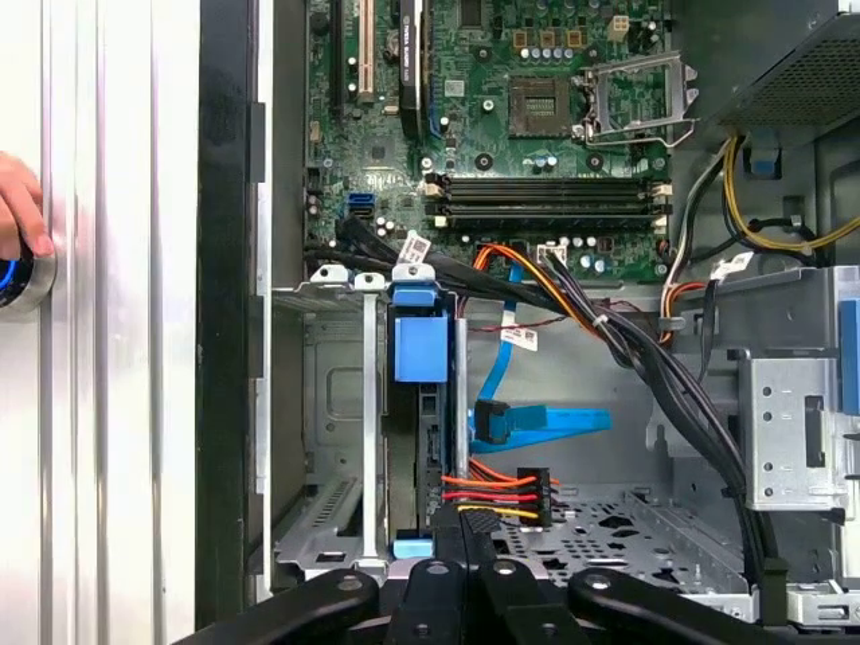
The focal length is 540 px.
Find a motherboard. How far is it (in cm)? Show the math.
Position in the image: (452, 108)
Endpoints: (307, 141), (661, 141)
Size in the image = 661 - 307 = 354 px
Physical size ~ 23.6 cm
Distance = focal length * physical size / size in the image = 540 * 23.6 / 354 = 36.0 cm
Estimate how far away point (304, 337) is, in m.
0.368
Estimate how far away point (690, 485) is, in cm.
33.5
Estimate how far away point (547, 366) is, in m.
0.372
